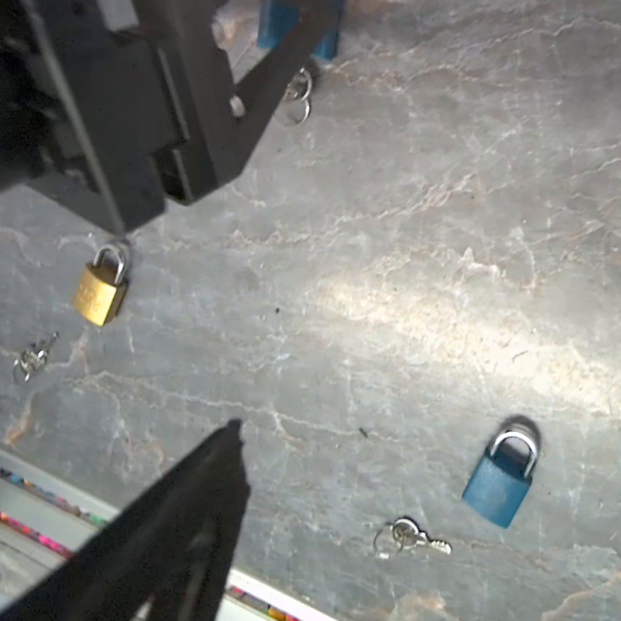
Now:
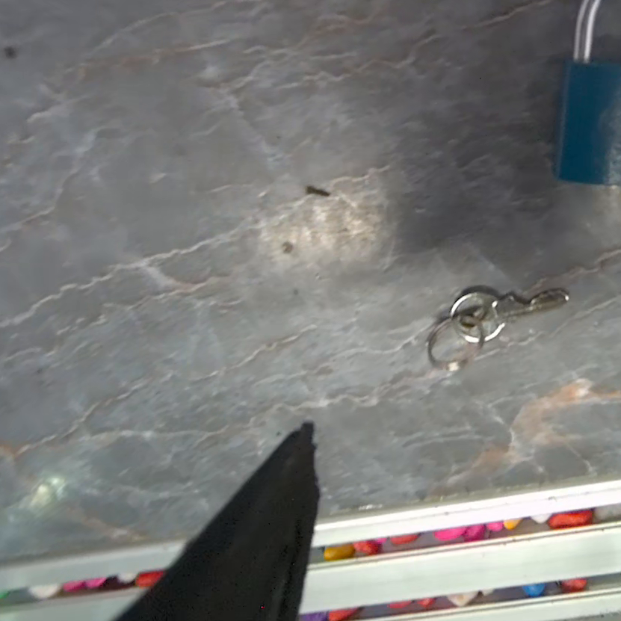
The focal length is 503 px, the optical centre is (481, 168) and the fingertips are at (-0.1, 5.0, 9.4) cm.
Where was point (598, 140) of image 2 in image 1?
[483, 496]
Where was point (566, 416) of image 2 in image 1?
[426, 614]
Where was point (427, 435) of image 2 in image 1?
[354, 578]
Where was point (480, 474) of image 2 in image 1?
[370, 617]
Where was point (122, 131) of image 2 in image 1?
[300, 360]
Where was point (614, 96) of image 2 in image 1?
[495, 483]
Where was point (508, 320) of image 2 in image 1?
[419, 545]
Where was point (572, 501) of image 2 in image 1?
out of view
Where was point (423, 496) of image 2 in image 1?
[336, 611]
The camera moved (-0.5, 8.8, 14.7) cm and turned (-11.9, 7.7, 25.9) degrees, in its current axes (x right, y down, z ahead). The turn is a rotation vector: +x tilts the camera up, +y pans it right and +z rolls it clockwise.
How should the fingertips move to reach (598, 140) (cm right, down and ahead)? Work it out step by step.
In image 1: (483, 496)
Lens distortion: small, but non-square pixels can throw off triangulation
Depth ~ 10.5 cm
Right of the camera = (x - centre x) * depth / focal length = (598 - 481) * 10.5 / 503 = 2.4 cm
Down from the camera = (y - centre y) * depth / focal length = (140 - 168) * 10.5 / 503 = -0.6 cm
Offset = (right, down, depth) - fingertips = (2.4, -0.6, 10.5) - (-0.1, 5.0, 9.4) = (2.5, -5.6, 1.1) cm
Is that point where the fingertips would close? no
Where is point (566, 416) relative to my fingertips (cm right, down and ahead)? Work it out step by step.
In image 1: (426, 614)
Lens distortion: small, but non-square pixels can throw off triangulation
Depth ~ 14.3 cm
Right of the camera ~ 2.4 cm
Down from the camera ~ 6.6 cm
Offset = (right, down, depth) - fingertips = (2.4, 6.6, 14.3) - (-0.1, 5.0, 9.4) = (2.5, 1.6, 4.9) cm
Is that point where the fingertips would close? no
